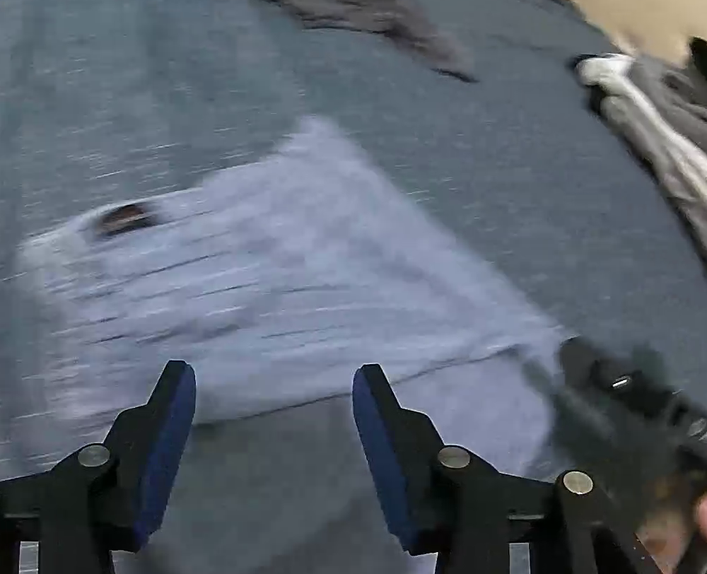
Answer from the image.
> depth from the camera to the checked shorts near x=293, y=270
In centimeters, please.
23.1 cm.
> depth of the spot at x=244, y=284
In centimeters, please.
21.6 cm.
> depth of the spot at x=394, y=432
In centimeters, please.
9.3 cm.
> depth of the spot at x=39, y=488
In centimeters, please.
6.2 cm.
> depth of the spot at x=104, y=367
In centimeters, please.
17.0 cm.
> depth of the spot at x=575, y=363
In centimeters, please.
21.1 cm.
